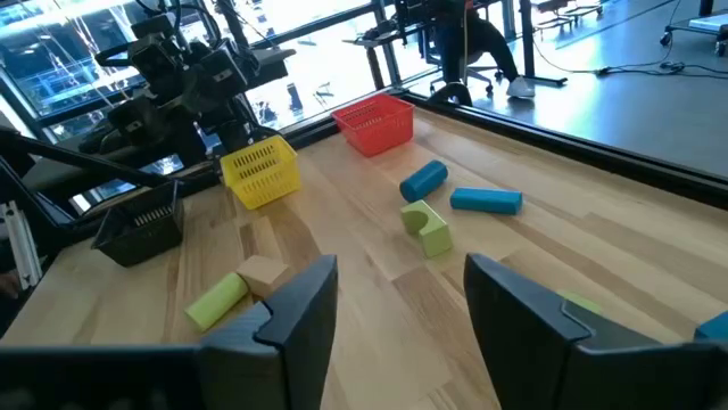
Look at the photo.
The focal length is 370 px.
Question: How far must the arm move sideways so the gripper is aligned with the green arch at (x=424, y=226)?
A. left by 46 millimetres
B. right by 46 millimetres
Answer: B

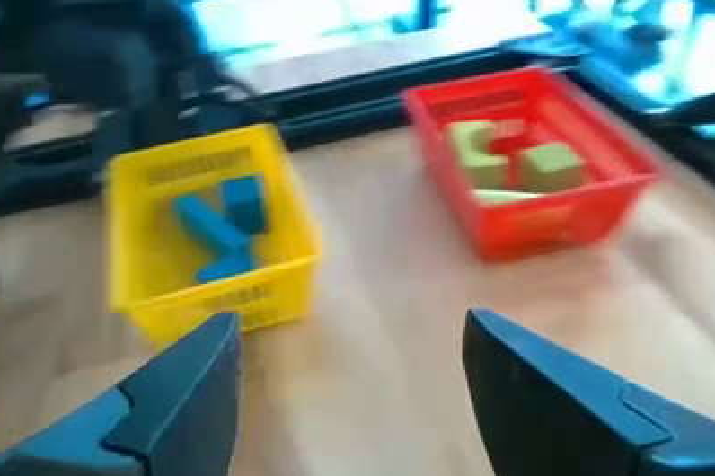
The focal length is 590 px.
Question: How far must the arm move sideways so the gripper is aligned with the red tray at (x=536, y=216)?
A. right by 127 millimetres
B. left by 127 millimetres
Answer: A

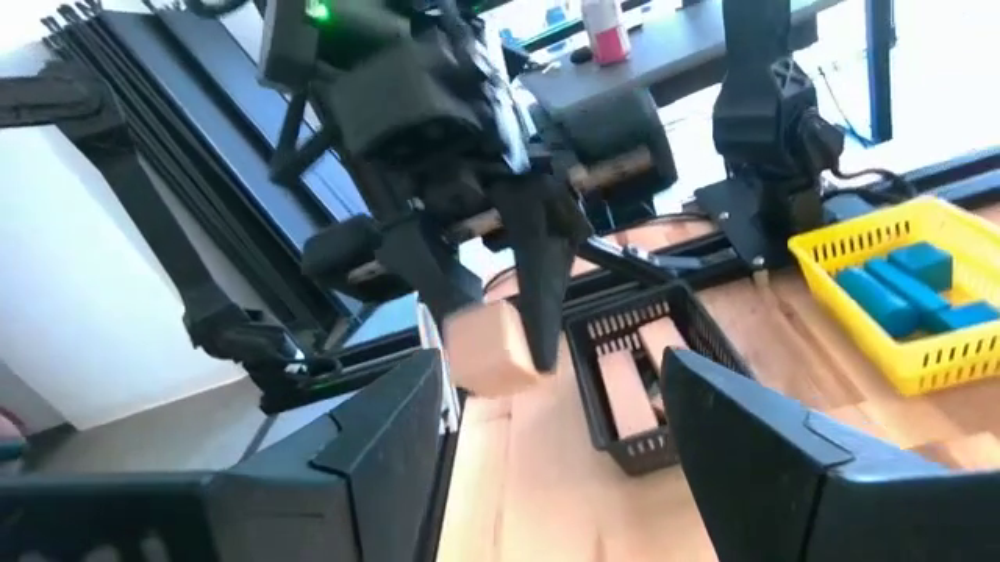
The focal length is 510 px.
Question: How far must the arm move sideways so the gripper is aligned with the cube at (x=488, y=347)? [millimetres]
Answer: Left by 19 millimetres.

